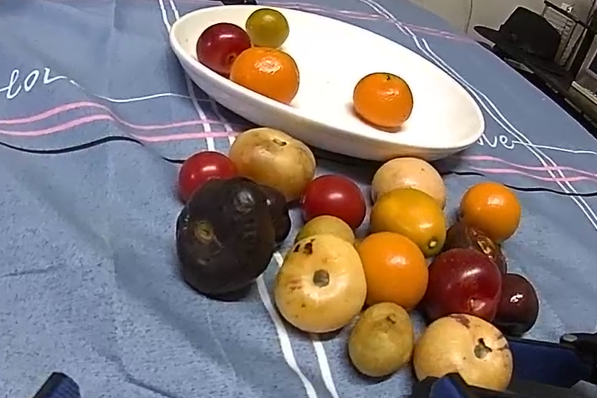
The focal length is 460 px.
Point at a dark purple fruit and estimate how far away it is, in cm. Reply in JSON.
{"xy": [225, 241], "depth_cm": 17.5}
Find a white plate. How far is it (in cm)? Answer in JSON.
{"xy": [333, 53], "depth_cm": 41.4}
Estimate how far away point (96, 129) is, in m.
0.24
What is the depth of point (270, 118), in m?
0.26
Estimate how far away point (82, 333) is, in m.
0.16
